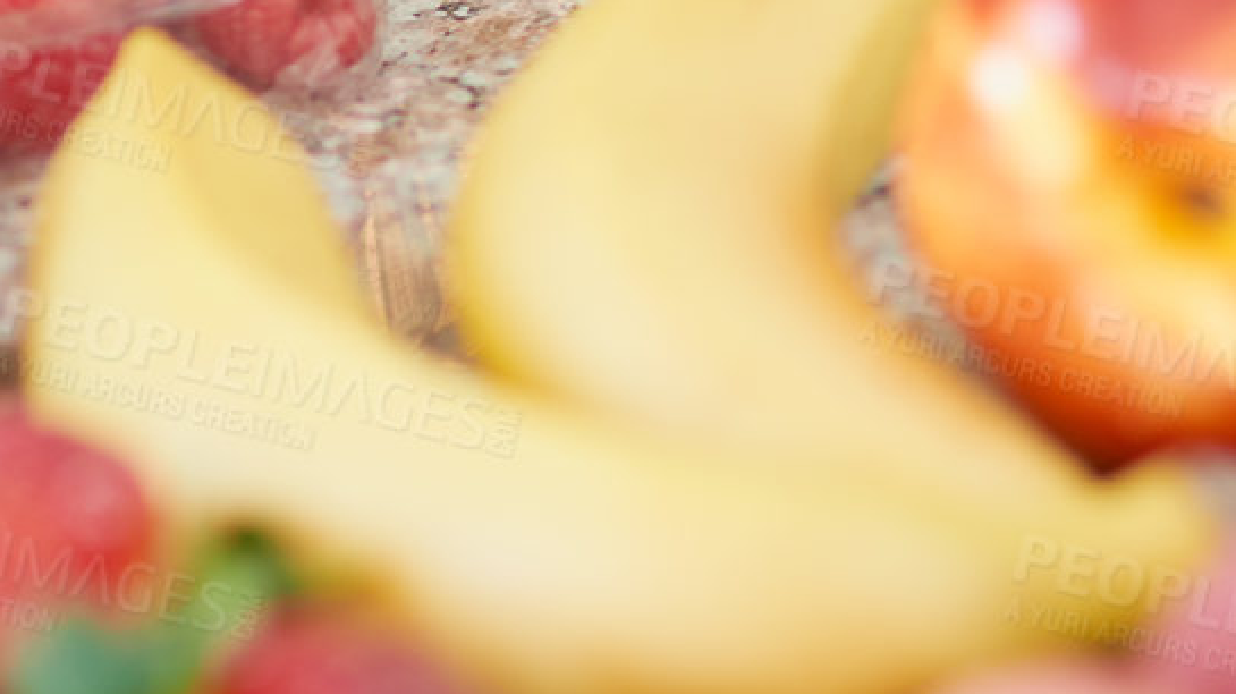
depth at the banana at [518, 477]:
23 inches
